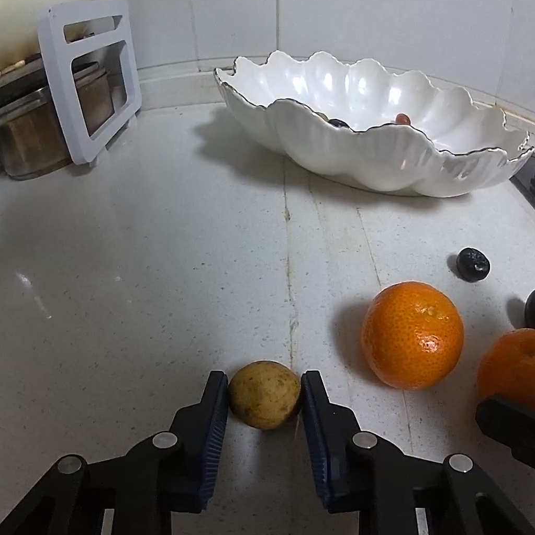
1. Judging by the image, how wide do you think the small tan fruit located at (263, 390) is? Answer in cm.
approximately 2.4 centimetres
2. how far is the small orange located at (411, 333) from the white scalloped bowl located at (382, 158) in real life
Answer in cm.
approximately 10.6 centimetres
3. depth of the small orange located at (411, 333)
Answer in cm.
approximately 10.7 centimetres
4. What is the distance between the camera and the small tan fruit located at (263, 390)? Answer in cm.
approximately 10.6 centimetres
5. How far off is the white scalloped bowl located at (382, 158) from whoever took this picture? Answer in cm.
approximately 16.0 centimetres
